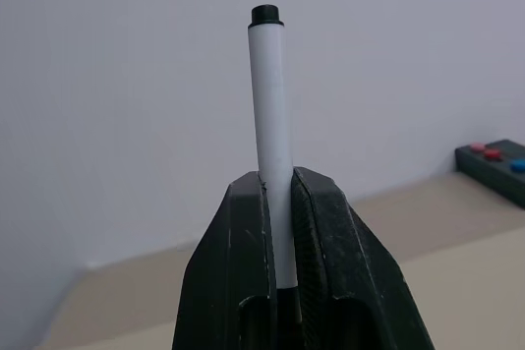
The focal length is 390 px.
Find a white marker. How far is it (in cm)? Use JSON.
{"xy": [266, 28], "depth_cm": 9.4}
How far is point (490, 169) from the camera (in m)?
0.59
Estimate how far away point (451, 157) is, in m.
0.69
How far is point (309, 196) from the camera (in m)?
0.08
